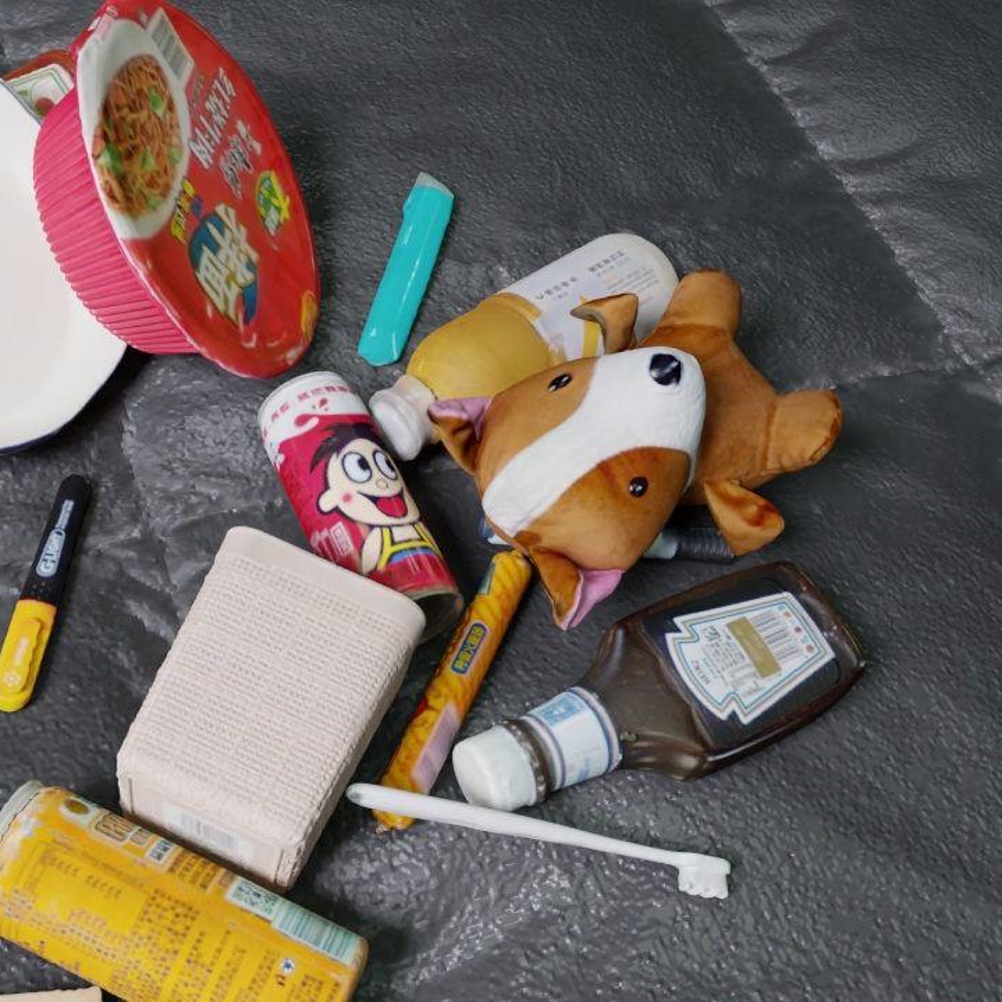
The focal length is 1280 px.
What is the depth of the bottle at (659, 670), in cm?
57.7
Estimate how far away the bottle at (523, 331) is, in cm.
66.7
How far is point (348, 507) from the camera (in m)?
0.58
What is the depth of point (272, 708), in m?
0.48
